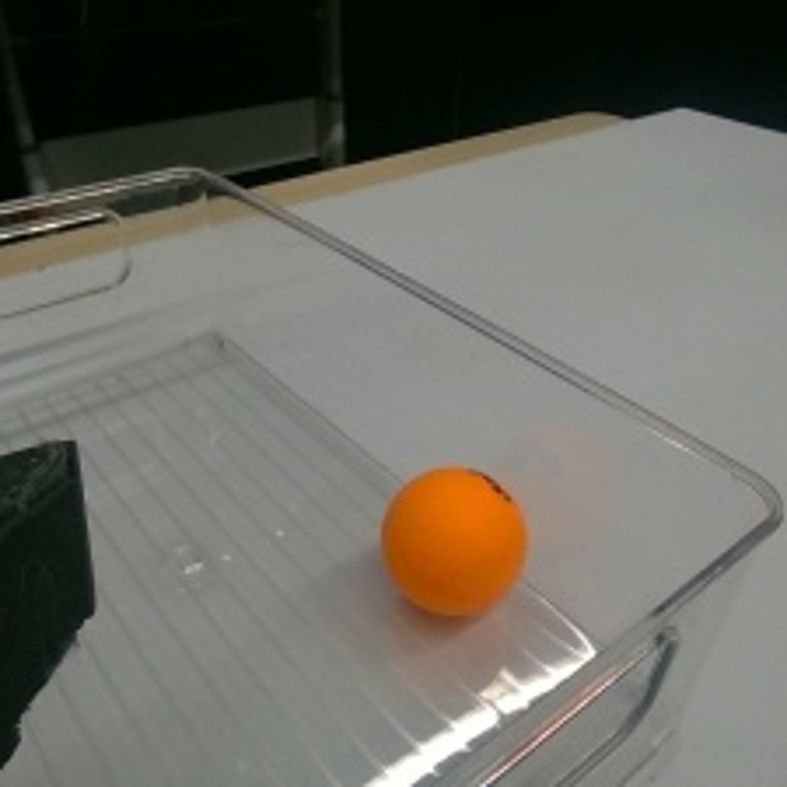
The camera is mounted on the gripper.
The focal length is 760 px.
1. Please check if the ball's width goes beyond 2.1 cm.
yes
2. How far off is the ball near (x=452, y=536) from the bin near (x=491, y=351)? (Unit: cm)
5
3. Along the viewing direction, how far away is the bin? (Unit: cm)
21
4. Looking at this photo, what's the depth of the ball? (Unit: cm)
20
